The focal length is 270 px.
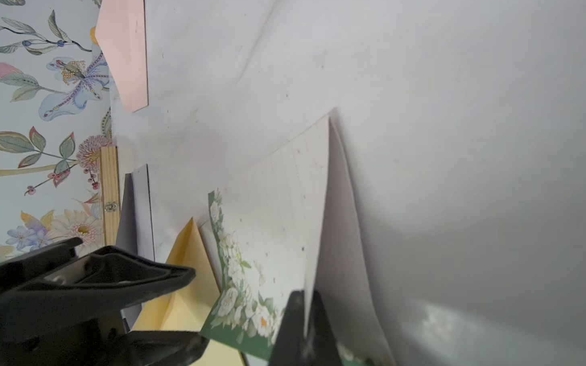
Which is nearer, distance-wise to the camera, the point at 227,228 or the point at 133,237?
the point at 227,228

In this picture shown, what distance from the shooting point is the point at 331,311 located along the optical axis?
3.91 inches

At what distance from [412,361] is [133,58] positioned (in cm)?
45.4

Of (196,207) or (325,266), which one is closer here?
(325,266)

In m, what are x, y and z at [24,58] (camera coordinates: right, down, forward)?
(-0.595, -0.259, 0.600)

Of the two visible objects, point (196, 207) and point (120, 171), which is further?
point (120, 171)

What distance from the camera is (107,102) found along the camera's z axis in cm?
70.2

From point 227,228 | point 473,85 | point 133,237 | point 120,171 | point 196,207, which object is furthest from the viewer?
point 120,171

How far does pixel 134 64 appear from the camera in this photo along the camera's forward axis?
37.8 cm

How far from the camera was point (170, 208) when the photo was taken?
27.8cm

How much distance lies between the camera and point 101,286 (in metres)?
0.141

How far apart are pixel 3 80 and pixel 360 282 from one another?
0.847 meters

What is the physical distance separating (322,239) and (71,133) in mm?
804

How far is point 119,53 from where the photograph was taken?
0.409 metres

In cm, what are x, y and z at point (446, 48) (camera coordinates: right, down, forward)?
(3.7, -3.0, 6.1)

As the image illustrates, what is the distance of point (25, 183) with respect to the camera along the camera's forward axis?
0.642m

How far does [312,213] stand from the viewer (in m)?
0.105

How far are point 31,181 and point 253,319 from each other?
77.3 centimetres

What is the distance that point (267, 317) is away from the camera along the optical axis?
0.133 metres

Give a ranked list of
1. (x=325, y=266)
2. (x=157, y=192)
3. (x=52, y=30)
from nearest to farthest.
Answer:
(x=325, y=266) < (x=157, y=192) < (x=52, y=30)

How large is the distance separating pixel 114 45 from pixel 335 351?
500mm

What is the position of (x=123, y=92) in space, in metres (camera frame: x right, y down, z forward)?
(-0.266, -0.134, 0.424)

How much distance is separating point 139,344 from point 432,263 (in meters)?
0.189
